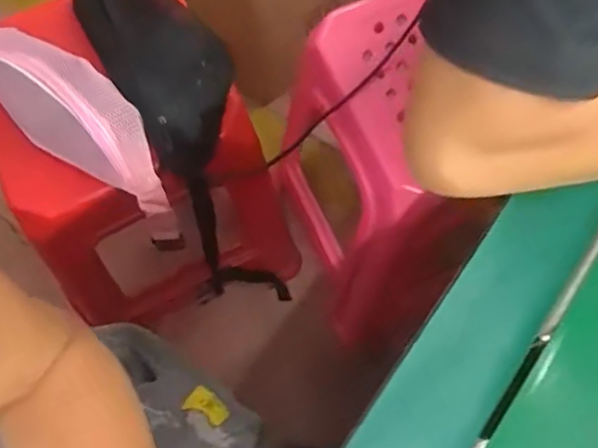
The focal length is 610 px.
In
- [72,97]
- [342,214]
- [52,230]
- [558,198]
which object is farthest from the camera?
[342,214]

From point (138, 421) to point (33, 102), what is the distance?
18.04 inches

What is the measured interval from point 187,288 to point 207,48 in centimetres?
40.0

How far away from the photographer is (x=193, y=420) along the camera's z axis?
502 millimetres

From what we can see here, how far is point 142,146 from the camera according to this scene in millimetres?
627

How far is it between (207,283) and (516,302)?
2.209 feet

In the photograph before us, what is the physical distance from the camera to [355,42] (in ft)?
2.593

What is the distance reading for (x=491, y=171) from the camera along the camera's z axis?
331 mm

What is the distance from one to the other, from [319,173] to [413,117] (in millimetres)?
893

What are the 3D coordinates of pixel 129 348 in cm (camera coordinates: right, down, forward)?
(-15.8, 11.6, 55.7)

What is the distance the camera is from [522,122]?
30.7 centimetres

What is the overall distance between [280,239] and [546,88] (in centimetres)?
87.1

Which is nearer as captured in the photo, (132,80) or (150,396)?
(150,396)

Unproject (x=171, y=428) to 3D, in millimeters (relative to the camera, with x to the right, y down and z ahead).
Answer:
(-104, 166, 489)

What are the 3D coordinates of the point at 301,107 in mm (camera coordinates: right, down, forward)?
(4, -159, 827)

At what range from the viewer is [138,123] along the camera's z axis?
0.635 metres

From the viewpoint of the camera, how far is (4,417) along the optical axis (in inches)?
13.41

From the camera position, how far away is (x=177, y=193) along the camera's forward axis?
0.742m

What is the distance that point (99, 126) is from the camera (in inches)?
23.92

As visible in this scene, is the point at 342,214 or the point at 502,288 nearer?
the point at 502,288

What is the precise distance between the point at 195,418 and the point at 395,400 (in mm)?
242

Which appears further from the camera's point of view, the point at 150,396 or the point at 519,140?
the point at 150,396

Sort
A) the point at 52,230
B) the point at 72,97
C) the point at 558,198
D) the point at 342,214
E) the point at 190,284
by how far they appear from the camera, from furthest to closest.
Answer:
the point at 342,214 → the point at 190,284 → the point at 52,230 → the point at 72,97 → the point at 558,198
